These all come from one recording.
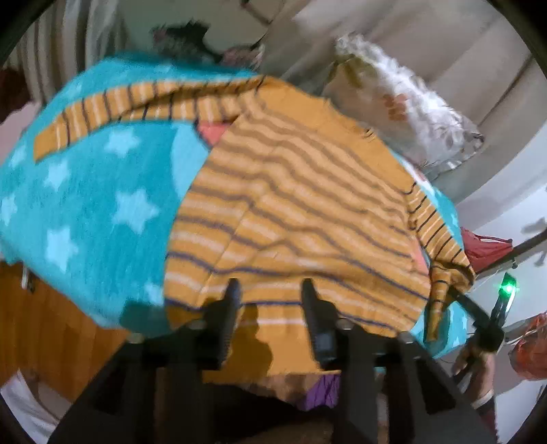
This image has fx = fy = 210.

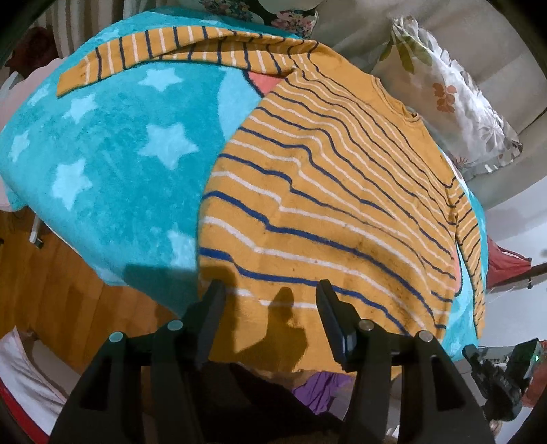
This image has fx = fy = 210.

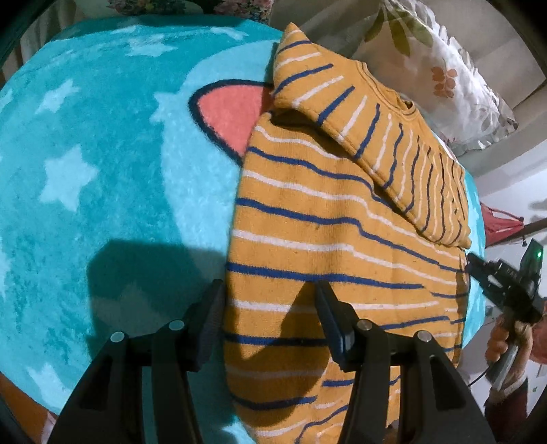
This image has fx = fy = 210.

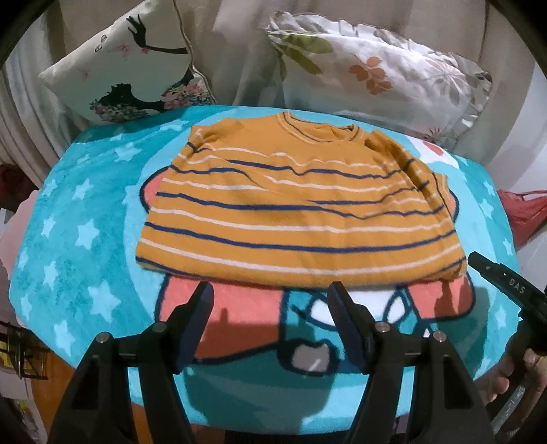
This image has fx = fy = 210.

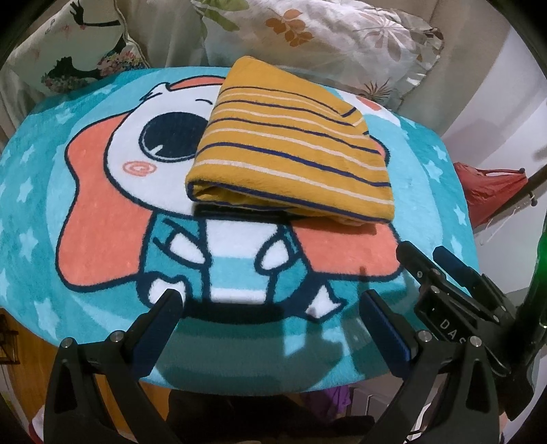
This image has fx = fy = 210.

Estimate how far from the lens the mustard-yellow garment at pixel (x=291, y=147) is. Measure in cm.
18.3

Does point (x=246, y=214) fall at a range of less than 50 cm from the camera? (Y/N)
Y

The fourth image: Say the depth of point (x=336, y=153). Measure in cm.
28.1

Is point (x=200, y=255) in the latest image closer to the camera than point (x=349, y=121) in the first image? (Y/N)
Y

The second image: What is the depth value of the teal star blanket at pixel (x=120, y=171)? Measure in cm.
14.5

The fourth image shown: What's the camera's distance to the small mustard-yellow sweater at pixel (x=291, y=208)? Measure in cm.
20.1

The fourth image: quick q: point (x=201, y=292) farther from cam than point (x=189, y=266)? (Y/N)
N

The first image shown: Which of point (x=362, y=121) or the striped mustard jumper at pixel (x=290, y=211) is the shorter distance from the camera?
striped mustard jumper at pixel (x=290, y=211)

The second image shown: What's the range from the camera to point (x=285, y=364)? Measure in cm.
13.3

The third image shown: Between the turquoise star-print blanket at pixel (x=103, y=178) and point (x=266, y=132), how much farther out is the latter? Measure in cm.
4.3

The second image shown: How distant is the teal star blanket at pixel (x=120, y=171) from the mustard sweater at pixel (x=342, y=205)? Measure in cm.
20.8

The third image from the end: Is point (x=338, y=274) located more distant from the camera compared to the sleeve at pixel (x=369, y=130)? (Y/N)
N

